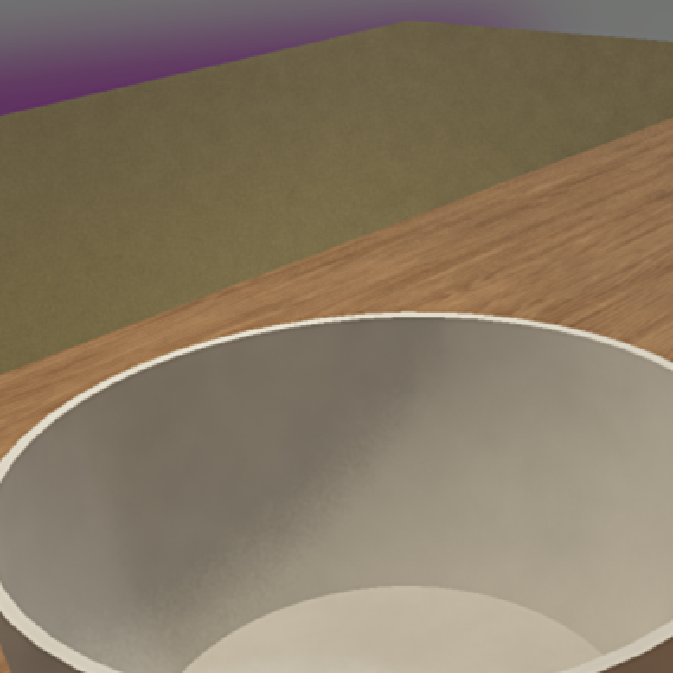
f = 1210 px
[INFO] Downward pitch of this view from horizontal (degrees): 23
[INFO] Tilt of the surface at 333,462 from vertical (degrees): 14
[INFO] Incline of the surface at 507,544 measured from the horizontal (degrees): 67
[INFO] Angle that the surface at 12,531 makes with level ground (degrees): 86
